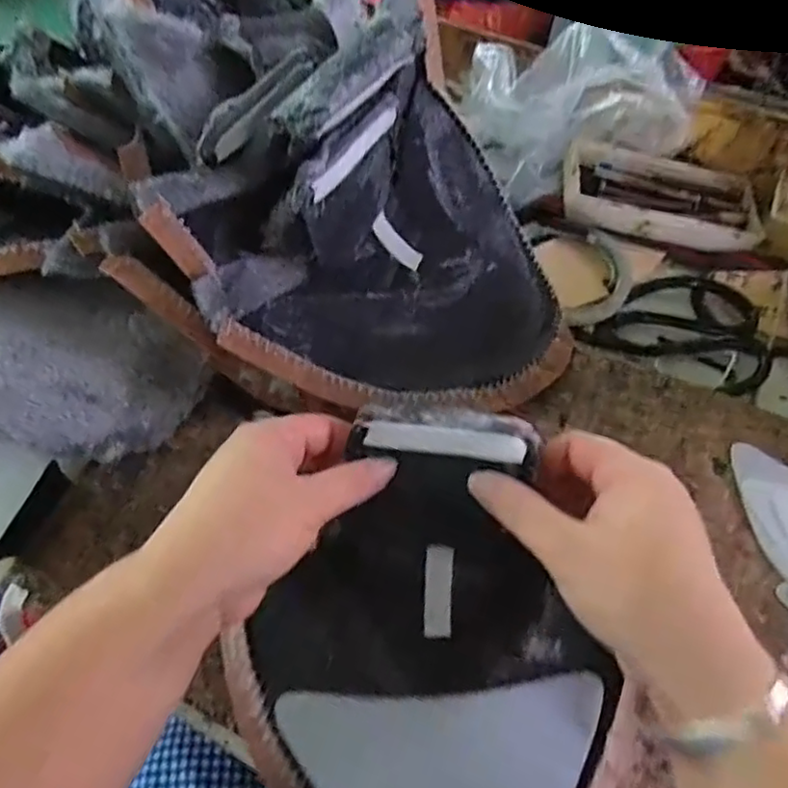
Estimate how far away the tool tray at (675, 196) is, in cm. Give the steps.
Edge pixels: (562, 177), (761, 223)
Real size ≈ 15.8 cm
Size in pixels = √((761 − 562)² + (223 − 177)²) = 204 px
Focal length ≈ 650 px
Depth = focal length × real size / size in pixels = 650 × 15.8 / 204 = 50.3 cm
